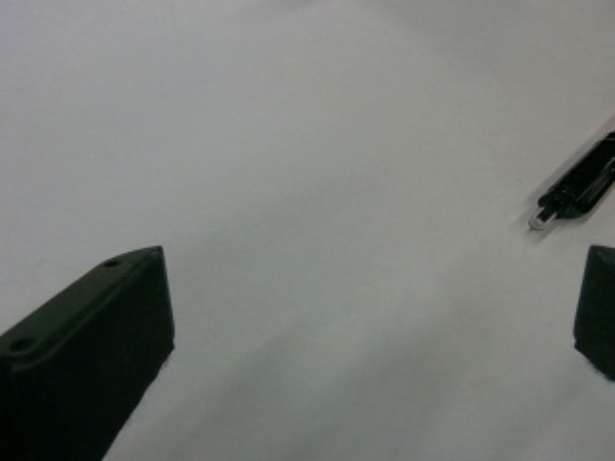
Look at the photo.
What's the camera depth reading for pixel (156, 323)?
approx. 84 mm
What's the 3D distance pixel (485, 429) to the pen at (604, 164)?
approx. 112 mm
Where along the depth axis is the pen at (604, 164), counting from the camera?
approx. 152 mm
